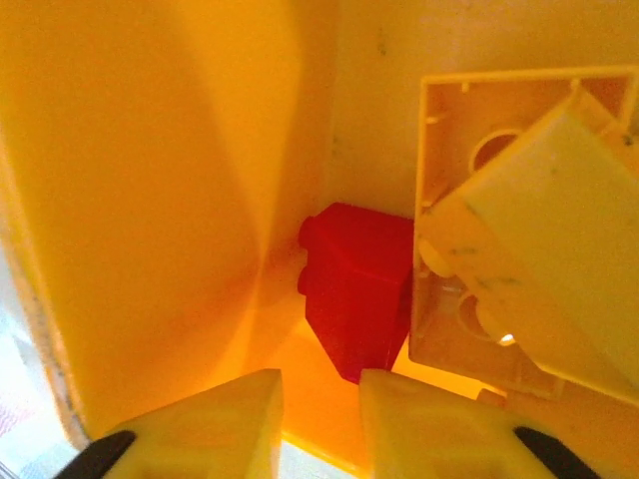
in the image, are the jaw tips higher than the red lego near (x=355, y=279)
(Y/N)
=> N
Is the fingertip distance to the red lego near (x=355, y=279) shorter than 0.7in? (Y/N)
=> N
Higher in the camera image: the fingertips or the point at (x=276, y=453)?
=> the fingertips
